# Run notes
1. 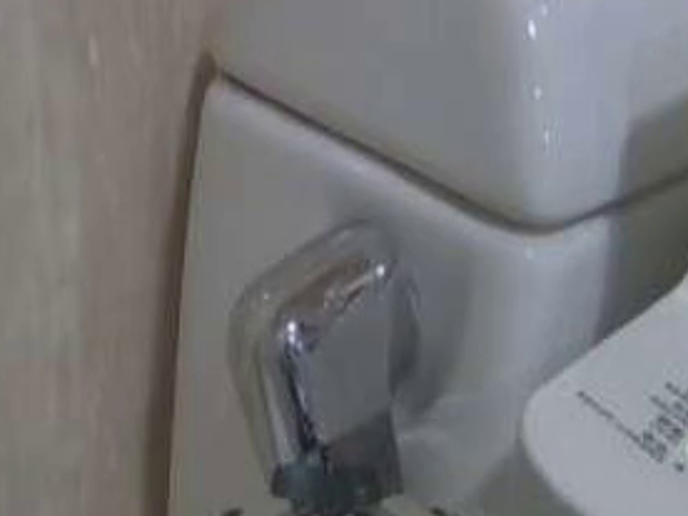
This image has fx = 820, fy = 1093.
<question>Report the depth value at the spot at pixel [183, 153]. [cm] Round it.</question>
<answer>37</answer>
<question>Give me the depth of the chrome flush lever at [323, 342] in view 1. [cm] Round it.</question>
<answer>24</answer>
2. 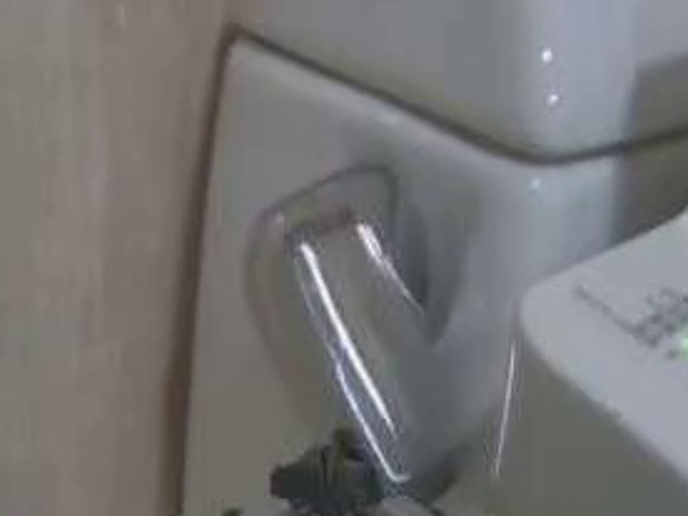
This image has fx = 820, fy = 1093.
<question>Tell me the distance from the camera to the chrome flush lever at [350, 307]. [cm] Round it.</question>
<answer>24</answer>
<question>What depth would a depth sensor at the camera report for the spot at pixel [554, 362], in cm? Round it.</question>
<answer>17</answer>
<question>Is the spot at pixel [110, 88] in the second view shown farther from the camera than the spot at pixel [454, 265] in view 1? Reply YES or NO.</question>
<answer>YES</answer>
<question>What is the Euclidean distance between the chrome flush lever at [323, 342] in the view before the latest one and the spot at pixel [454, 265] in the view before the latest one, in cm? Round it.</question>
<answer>4</answer>
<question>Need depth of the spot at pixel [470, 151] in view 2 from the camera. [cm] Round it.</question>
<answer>26</answer>
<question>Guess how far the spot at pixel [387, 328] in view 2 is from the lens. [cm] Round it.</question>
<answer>25</answer>
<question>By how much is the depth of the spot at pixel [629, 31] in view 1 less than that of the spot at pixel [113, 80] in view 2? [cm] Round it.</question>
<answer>8</answer>
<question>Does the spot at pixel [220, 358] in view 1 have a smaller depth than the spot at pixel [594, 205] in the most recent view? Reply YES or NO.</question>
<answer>NO</answer>
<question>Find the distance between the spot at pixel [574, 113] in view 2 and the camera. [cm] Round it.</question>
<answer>25</answer>
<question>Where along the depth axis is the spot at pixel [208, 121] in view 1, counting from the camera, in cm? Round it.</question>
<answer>32</answer>
